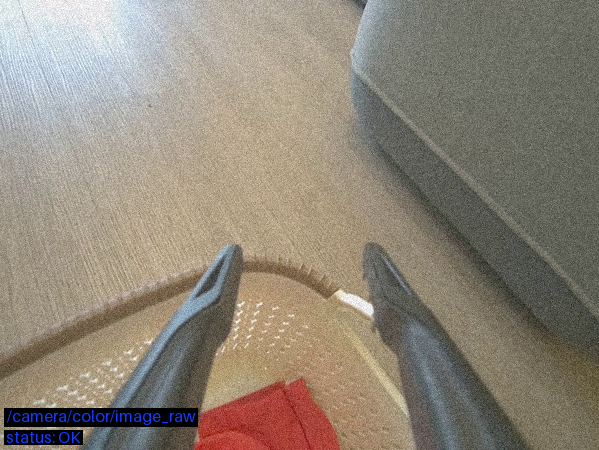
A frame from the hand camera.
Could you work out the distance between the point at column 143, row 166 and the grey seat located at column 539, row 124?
45.5 cm
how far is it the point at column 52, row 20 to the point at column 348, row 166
57.8 cm
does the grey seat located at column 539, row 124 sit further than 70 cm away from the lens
No
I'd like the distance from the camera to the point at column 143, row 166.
40.0 cm
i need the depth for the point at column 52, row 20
51.5 cm
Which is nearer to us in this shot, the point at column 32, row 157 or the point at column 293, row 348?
The point at column 293, row 348
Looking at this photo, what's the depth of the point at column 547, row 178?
29.0 cm
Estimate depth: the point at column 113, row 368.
19.8 cm
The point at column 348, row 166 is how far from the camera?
49.5 cm
